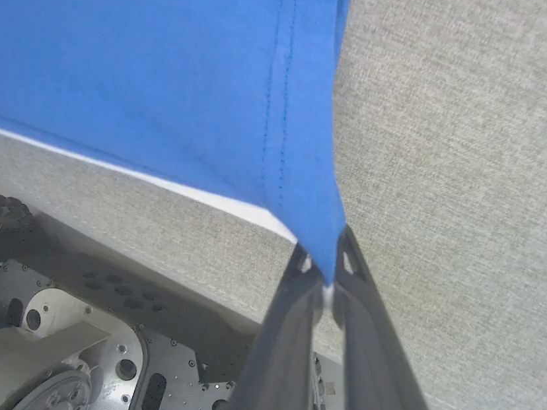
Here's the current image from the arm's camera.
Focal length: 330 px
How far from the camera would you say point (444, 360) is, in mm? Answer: About 136 mm
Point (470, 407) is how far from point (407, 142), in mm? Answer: About 121 mm
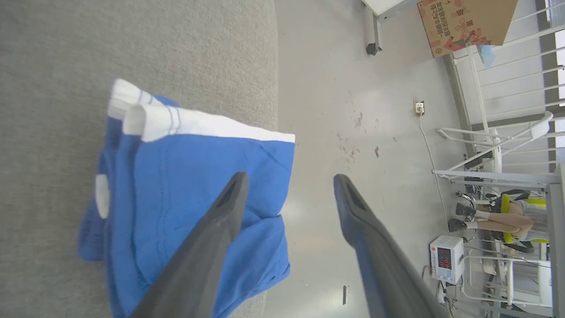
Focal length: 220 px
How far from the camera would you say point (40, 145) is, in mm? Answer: About 111 mm
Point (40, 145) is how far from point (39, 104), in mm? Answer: About 22 mm
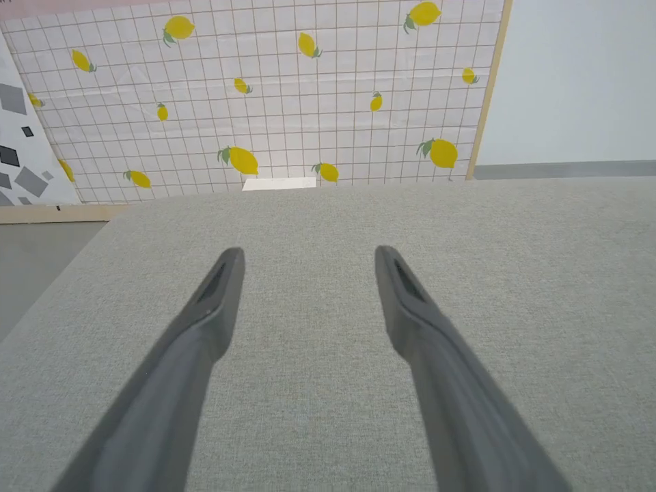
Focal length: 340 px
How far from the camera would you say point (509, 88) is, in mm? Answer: About 1081 mm
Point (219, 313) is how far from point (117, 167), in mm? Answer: About 1120 mm
